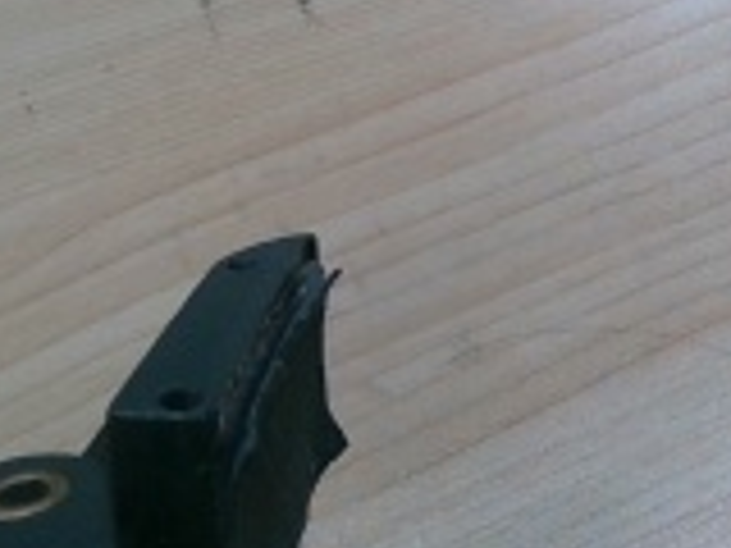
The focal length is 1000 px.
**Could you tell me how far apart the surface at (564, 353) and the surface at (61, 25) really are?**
14.5 centimeters

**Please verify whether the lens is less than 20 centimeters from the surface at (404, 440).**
yep

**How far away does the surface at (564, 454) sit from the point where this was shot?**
15.0 centimeters

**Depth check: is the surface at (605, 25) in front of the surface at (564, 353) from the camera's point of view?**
nope

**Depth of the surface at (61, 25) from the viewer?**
23.5 centimeters

